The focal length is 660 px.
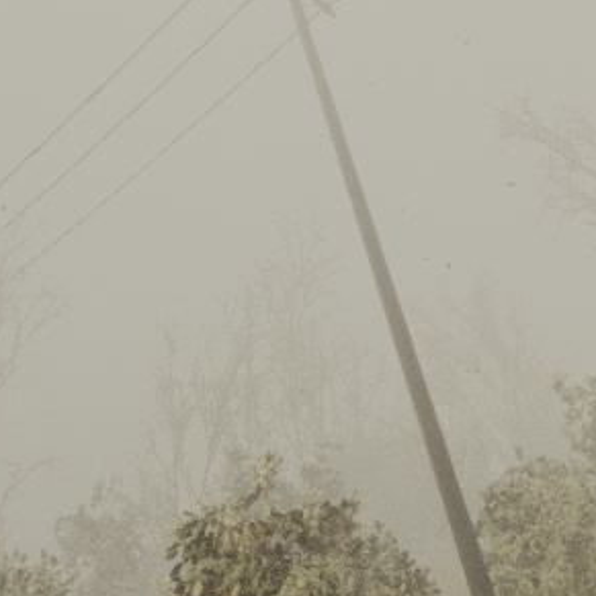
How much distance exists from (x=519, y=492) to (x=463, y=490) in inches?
705

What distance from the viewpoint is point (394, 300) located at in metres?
9.95

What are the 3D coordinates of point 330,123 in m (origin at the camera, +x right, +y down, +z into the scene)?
(0.58, -3.06, 11.01)

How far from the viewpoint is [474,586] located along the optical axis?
8.77 m

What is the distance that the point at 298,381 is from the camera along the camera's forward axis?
25402 mm

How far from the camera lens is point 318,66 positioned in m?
11.4

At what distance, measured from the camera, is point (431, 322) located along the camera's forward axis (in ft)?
102

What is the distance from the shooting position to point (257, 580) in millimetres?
6600

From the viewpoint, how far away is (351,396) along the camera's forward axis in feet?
85.3

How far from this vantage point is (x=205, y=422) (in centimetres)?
1912

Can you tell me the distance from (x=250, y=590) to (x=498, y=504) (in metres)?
4.71

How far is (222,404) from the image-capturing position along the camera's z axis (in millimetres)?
18541

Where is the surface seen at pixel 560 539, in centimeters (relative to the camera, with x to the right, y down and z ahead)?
(327, 291, 873)

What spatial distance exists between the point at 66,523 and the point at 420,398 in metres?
15.9

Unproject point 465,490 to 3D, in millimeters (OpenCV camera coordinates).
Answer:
(6372, 6984, 26223)
